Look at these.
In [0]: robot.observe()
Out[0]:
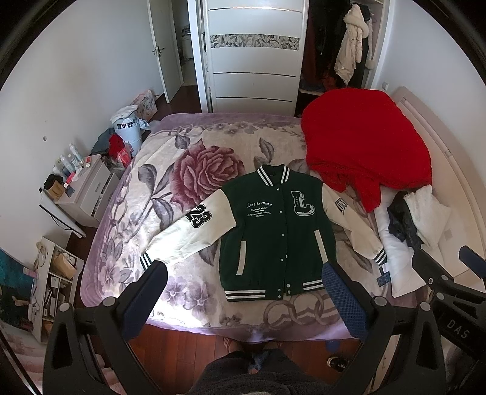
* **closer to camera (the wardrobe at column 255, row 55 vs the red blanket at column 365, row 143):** The red blanket.
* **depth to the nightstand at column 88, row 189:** 0.976 meters.
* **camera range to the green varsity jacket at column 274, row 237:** 0.671 meters.
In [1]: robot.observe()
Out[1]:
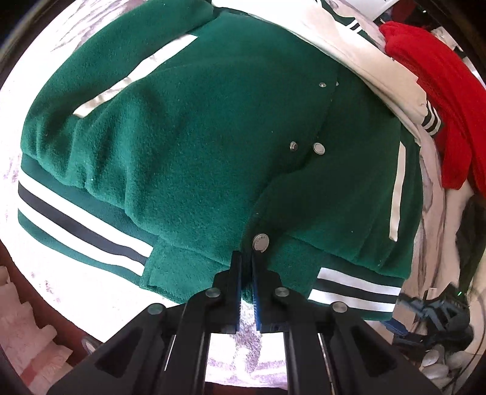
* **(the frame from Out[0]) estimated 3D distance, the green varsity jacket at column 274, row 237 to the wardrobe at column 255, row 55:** 1.395 meters.
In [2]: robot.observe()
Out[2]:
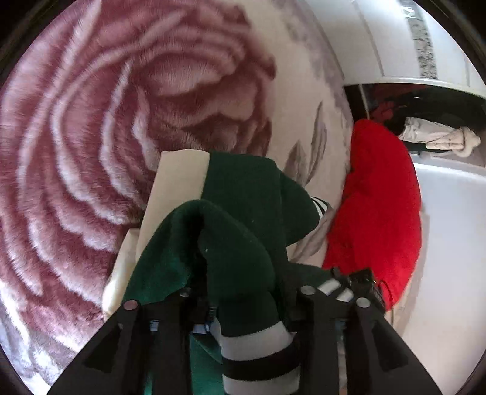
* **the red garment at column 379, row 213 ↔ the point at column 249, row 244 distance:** 0.622 meters.
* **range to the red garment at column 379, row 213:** 0.513 meters.
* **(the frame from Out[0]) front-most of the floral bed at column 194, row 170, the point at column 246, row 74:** The floral bed at column 194, row 170.
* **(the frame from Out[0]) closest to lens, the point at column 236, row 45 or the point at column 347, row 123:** The point at column 347, row 123.
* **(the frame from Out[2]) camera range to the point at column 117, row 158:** 0.142 meters.
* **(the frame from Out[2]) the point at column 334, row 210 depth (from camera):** 0.568 meters.
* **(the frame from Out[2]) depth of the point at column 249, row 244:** 0.095 meters.
